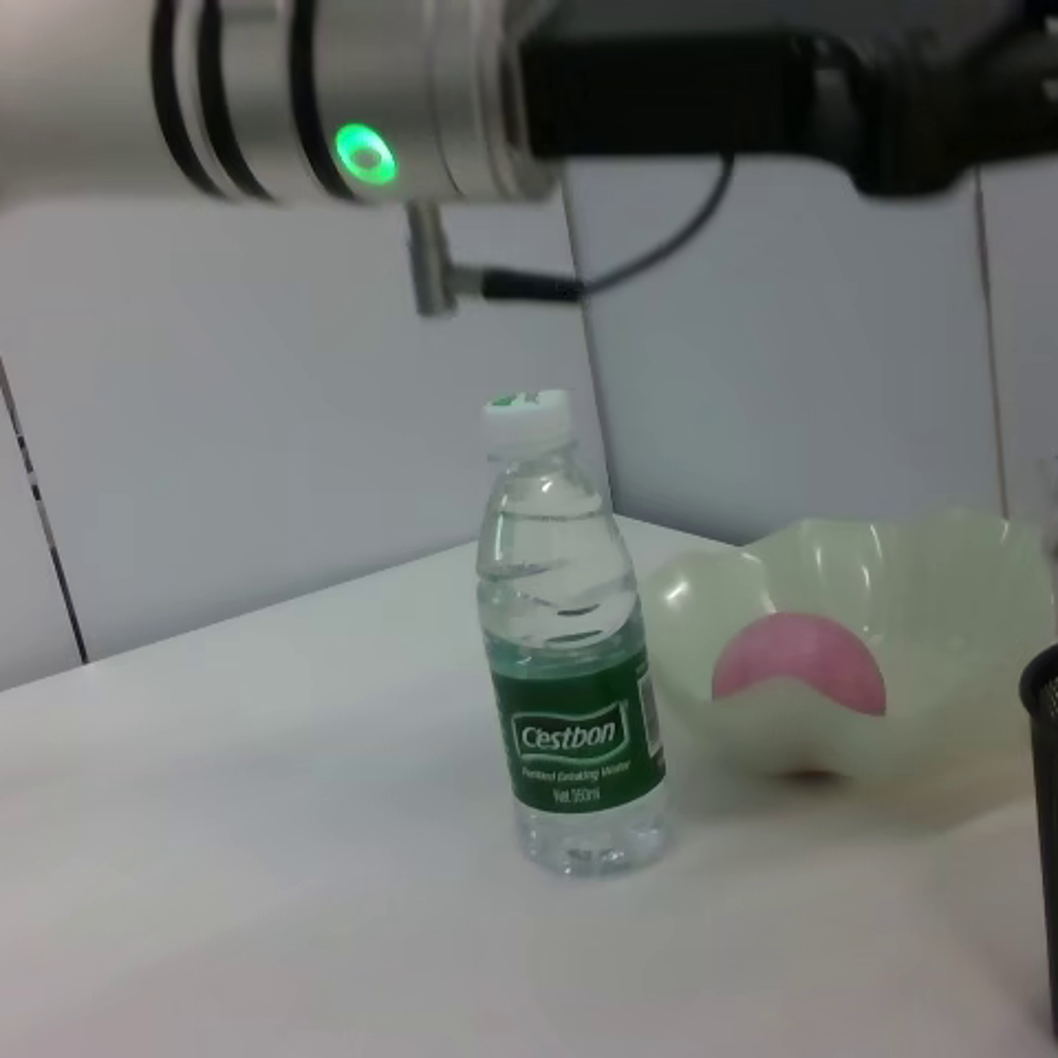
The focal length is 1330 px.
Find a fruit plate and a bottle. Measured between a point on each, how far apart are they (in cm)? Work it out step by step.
Fruit plate: at (944, 594), depth: about 62.6 cm
Bottle: at (556, 594), depth: about 46.9 cm
Difference across the image: about 19.1 cm
Depth difference = 62.6 - 46.9 = 15.7 cm
Total distance = sqrt(difference across the image^2 + depth difference^2) = sqrt(19.1^2 + 15.7^2) = 24.7 cm
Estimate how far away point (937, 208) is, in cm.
64.1
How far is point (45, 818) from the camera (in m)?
0.640
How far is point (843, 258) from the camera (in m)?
0.710
